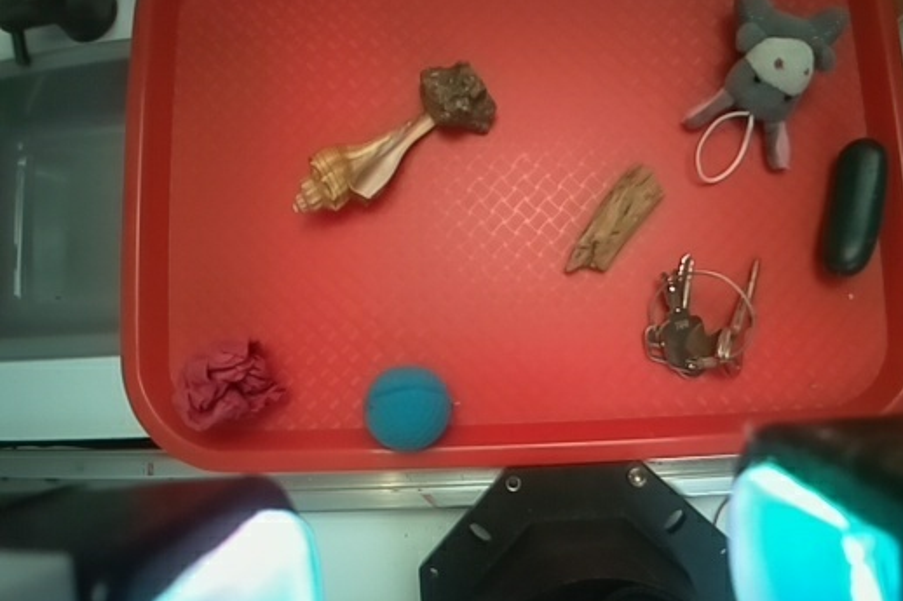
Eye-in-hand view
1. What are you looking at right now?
I see a red tray holding a spiral seashell, a brown rock-like lump, a piece of wood, a ring of keys, a gray stuffed animal, a dark green capsule-shaped object, a blue ball and a crumpled reddish wad.
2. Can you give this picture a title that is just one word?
Assortment
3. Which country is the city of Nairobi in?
Nairobi is in Kenya.
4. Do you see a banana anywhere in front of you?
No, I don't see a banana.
5. Ignore everything else; how wide is the object near [459, 94]?
35 millimeters
